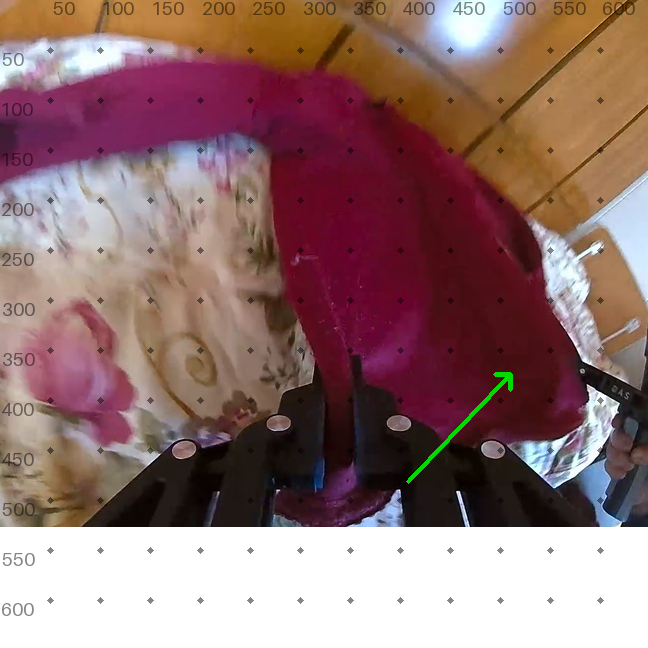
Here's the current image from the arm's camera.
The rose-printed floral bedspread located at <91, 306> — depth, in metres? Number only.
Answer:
0.12
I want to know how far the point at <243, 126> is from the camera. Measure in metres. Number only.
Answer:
0.26
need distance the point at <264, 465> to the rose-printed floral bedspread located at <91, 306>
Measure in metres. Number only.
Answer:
0.12
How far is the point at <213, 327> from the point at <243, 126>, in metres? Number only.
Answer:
0.19
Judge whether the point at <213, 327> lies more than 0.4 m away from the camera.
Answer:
nope
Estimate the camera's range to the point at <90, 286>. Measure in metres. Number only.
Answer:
0.13
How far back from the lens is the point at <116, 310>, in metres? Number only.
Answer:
0.13
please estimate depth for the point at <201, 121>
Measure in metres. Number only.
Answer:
0.23
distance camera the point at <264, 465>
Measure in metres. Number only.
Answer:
0.06
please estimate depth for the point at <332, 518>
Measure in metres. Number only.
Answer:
0.08
